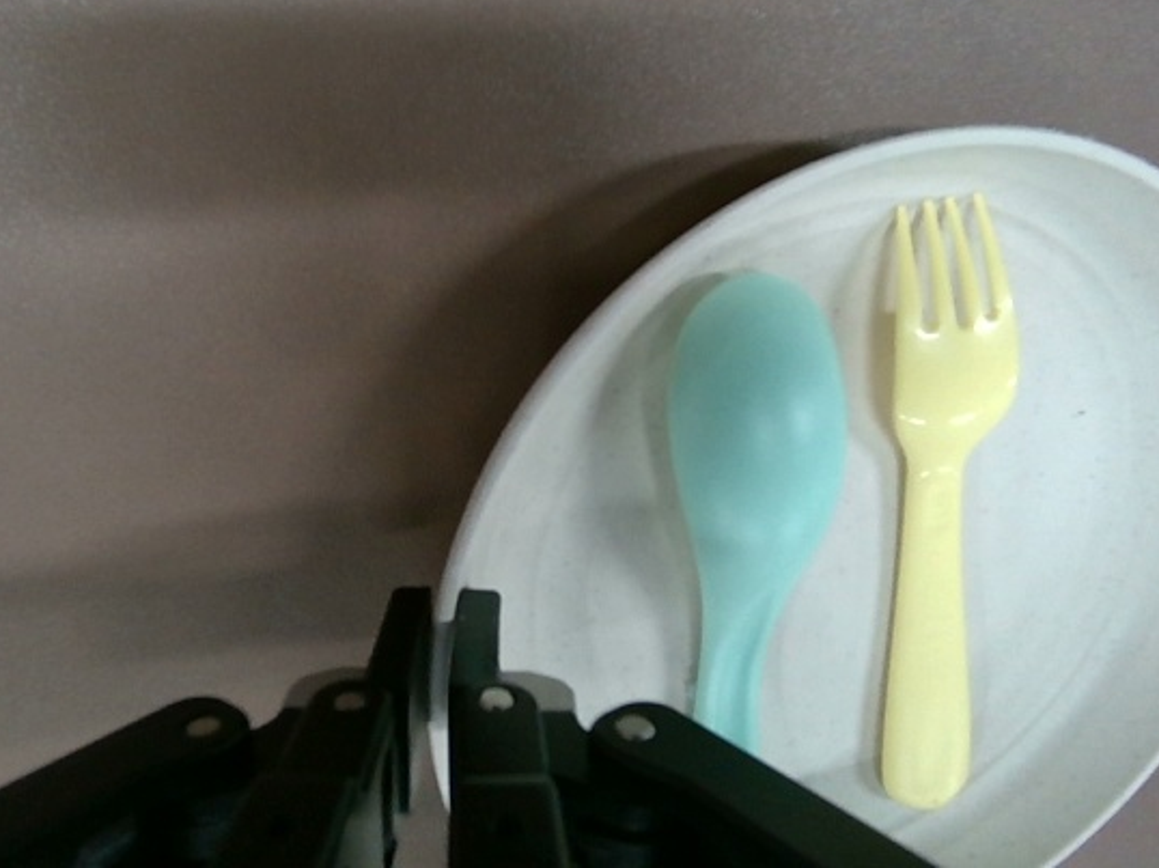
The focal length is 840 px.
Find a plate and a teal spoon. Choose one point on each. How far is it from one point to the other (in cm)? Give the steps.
Plate: at (569, 528), depth ≈ 17.0 cm
Teal spoon: at (757, 395), depth ≈ 15.1 cm
Difference in the image plane ≈ 4.3 cm
Depth difference = 17.0 - 15.1 = 1.9 cm
Distance = √(difference in the image plane² + depth difference²) = √(4.3² + 1.9²) = 4.7 cm
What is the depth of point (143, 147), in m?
0.132
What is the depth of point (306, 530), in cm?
15.8
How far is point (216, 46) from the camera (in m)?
0.131
